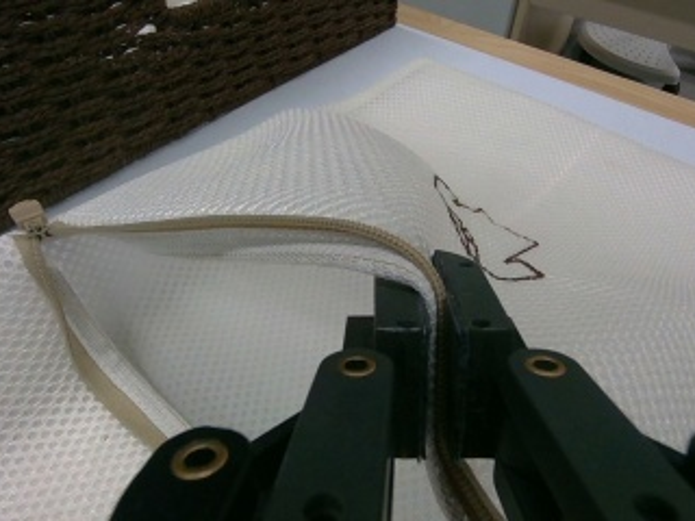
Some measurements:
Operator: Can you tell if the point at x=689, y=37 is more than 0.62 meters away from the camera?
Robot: Yes.
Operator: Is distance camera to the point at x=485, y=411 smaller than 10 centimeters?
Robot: Yes.
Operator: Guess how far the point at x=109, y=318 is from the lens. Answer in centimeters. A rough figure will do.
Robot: 19 centimeters.
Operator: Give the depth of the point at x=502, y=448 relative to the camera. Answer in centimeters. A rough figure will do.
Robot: 7 centimeters.
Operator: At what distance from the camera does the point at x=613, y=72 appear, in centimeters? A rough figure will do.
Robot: 152 centimeters.
